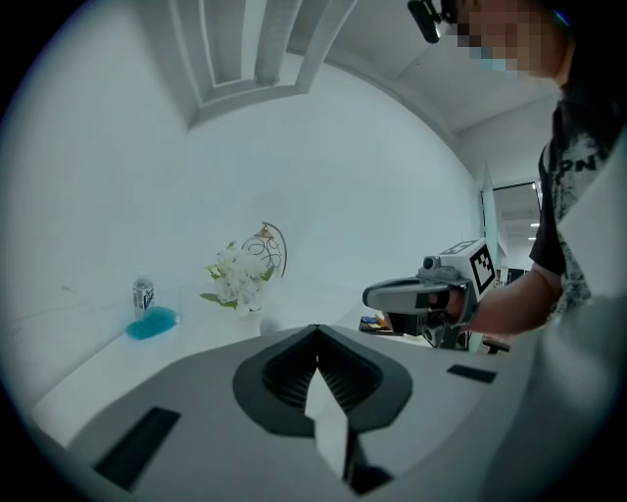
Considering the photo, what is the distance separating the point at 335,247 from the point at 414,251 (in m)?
0.596

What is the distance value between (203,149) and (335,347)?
31.36 inches

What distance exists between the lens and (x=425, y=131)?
976 millimetres

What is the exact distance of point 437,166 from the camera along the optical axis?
1.005 meters

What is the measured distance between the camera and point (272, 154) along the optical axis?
1.859ft

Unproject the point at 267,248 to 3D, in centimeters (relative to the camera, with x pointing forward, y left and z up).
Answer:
(40.1, 13.1, 0.8)

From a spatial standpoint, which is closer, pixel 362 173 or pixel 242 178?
pixel 242 178

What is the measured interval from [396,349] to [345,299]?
66.5 cm

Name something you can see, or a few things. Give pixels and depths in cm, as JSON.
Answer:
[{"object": "flowers", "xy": [236, 276], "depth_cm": 20.4}]

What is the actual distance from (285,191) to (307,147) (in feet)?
0.847

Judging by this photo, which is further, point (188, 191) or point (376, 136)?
point (376, 136)

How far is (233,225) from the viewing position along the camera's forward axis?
0.526 m

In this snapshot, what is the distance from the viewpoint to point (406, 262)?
83.6 cm

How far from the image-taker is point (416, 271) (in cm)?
87.9

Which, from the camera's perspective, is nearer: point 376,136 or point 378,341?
point 378,341

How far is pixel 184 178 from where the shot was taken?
451 millimetres

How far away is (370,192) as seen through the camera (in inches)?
28.97

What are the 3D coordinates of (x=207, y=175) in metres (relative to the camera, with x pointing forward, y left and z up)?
(0.483, 0.436, 0.306)
